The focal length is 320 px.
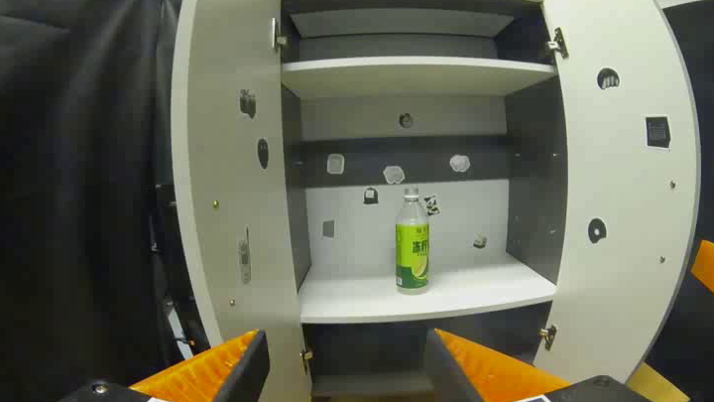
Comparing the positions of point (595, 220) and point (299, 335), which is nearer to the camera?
point (595, 220)

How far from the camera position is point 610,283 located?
312 millimetres

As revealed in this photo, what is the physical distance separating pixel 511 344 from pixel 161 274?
0.940 metres

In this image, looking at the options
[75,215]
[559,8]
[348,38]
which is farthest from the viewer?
[348,38]

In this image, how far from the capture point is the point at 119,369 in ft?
1.590

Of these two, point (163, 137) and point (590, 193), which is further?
point (163, 137)

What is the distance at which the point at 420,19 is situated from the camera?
0.564 meters

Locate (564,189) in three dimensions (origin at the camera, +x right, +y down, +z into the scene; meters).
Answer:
(0.353, -0.022, 0.455)

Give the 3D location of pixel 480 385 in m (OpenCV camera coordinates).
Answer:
(0.046, 0.076, 0.091)

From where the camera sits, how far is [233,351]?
0.398ft

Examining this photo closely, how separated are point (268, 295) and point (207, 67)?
0.888 ft

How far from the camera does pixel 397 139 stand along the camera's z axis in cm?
69.7

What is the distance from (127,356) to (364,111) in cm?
89.1

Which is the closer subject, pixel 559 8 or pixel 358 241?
pixel 559 8

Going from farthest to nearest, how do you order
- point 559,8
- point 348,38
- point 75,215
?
1. point 348,38
2. point 75,215
3. point 559,8

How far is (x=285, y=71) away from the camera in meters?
0.452

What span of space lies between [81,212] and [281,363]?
20.87 inches

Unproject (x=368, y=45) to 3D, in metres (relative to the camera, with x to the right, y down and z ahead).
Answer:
(0.030, -0.419, 0.669)

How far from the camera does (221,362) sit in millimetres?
109

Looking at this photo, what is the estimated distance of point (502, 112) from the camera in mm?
692

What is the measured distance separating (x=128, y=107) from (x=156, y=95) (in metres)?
0.114

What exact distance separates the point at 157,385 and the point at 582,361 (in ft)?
1.741

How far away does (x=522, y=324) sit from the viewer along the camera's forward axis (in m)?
0.572
